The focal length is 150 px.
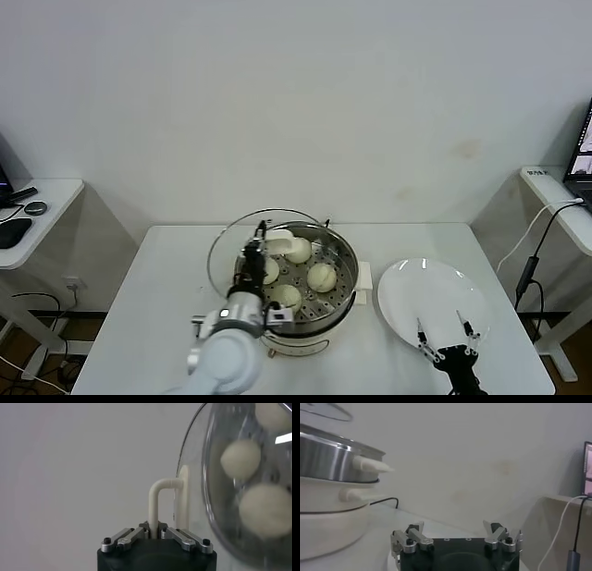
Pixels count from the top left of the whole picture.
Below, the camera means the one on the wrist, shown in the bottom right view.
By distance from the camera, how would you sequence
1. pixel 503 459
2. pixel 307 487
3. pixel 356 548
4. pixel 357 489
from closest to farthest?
pixel 307 487 → pixel 357 489 → pixel 356 548 → pixel 503 459

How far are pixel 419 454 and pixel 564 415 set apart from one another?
64.4cm

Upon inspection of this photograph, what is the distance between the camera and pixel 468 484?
665mm

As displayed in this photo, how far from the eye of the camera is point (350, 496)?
26.1 centimetres

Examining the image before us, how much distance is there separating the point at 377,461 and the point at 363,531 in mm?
182

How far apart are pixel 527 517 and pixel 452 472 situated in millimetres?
394

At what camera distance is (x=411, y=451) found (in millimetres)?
686

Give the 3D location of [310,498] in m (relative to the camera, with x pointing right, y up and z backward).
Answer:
(-0.211, -0.014, -0.230)

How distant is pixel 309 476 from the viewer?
22.0 centimetres

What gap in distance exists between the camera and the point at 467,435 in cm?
65.3

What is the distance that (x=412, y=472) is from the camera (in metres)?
0.68

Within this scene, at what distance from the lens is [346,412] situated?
2.290ft

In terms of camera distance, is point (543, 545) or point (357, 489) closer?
point (357, 489)

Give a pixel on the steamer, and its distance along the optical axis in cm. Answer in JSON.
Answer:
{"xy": [327, 460], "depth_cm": 23.1}

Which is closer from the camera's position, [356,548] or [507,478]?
[356,548]

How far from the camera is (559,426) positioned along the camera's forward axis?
636 mm

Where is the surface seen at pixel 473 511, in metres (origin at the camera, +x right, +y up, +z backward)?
(0.118, -0.096, -0.670)

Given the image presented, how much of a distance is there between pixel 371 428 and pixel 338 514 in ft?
1.86
